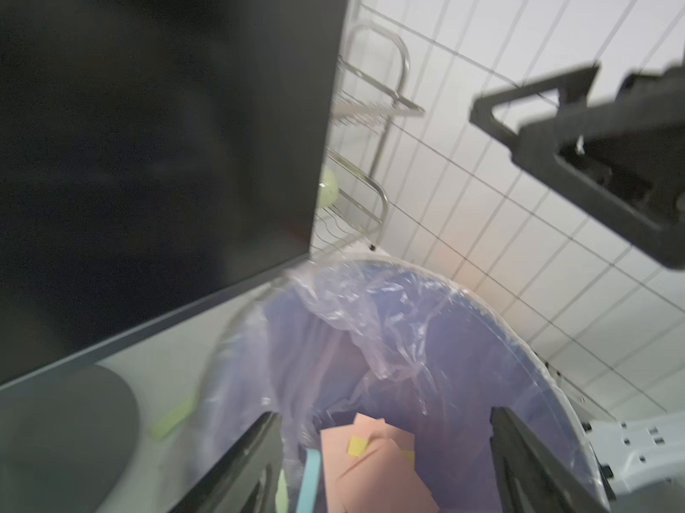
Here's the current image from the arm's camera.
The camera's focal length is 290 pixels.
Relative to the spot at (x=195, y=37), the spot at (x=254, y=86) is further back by 4.6 centimetres.
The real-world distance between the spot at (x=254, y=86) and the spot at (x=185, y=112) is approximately 5.5 centimetres.
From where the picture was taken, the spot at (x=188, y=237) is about 22.4 centimetres away.
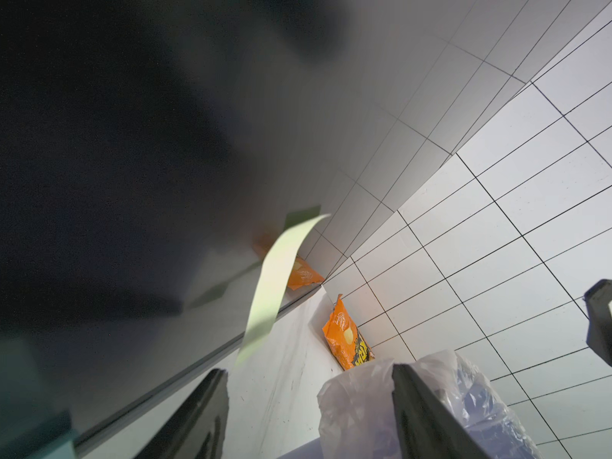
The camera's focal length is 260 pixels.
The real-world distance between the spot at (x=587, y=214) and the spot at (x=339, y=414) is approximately 60.1 centimetres.
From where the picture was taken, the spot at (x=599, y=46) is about 45.6 centimetres away.
